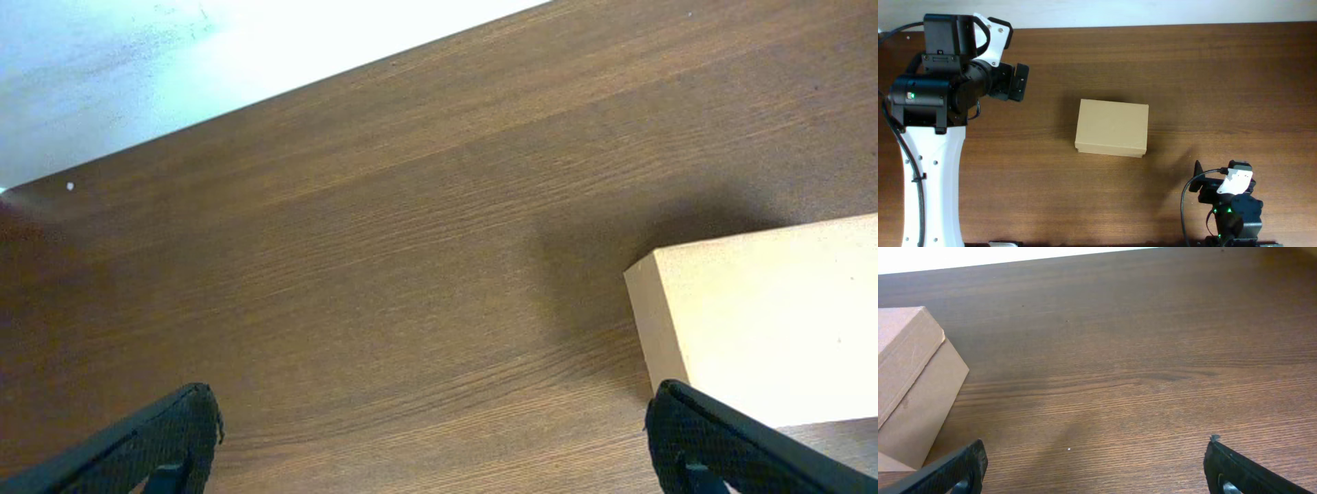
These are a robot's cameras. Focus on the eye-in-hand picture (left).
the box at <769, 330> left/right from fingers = right: 22.8 cm
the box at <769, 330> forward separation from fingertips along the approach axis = 17.9 cm
